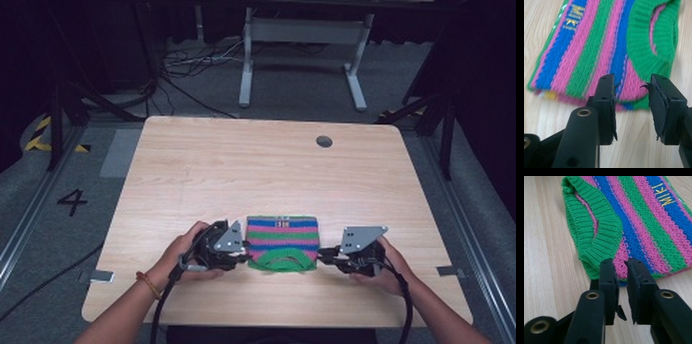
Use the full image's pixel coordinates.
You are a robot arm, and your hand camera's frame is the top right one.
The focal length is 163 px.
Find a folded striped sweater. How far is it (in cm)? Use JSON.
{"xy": [612, 48], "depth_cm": 16.9}
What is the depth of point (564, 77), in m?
0.166
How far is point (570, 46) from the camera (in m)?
0.179
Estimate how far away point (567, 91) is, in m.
0.160
